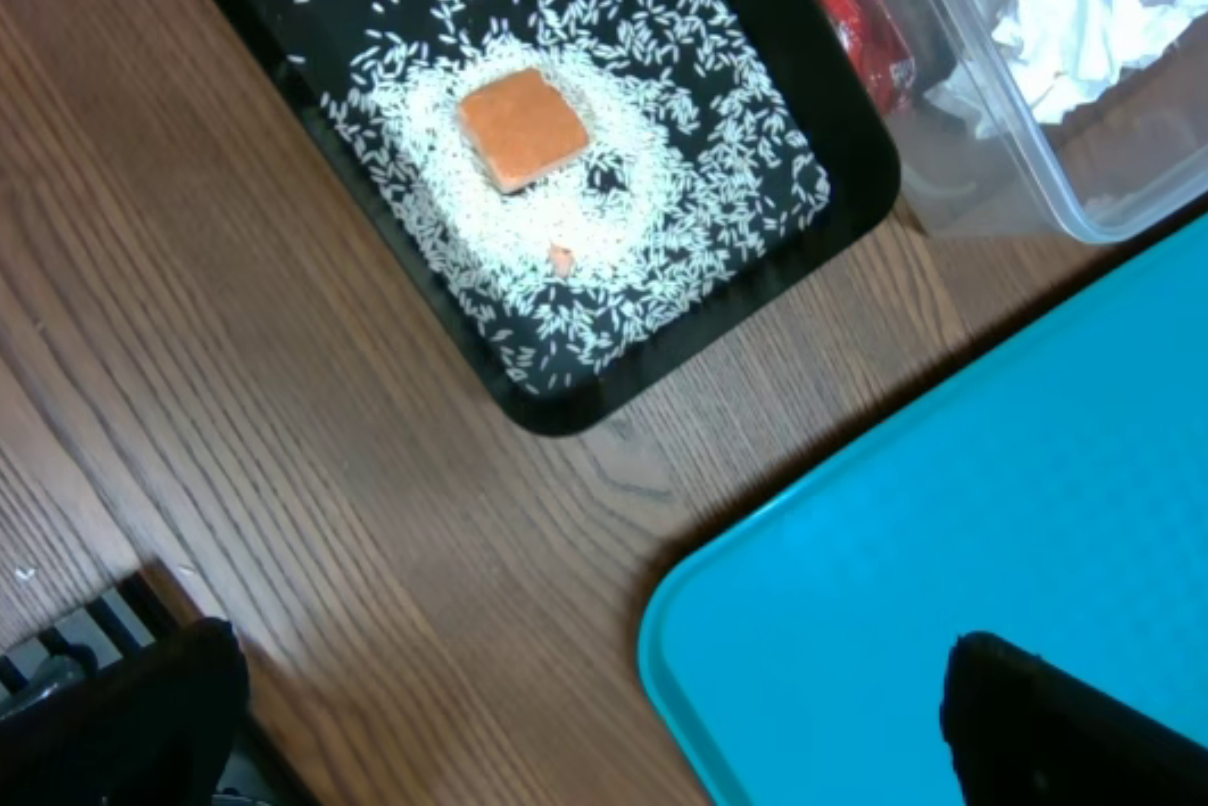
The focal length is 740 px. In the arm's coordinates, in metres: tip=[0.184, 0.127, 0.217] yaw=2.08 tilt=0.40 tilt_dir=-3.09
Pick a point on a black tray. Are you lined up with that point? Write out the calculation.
Black tray: pixel (287, 28)
Where the gripper would land: (494, 426)
Gap right in the image ≈ -0.080 m
Gap up in the image ≈ 0.157 m
Image right, in the arm's axes = (cos(yaw), sin(yaw)) = (cos(2.08), sin(2.08)) = (-0.487, 0.873)
Image up, in the arm's axes = (-sin(yaw), cos(yaw)) = (-0.873, -0.487)
Move = gap right × image right + gap up × image up = -0.080 × (-0.487, 0.873) + 0.157 × (-0.873, -0.487) = (-0.098, -0.146) m
Target = tip + move = (0.184, 0.127) + (-0.098, -0.146) = (0.086, -0.019) m
Length of the move = √((-0.098)² + (-0.146)²) = 0.176 m
Lined up (within 0.02 m)? 0.176 ≥ 0.02, so no
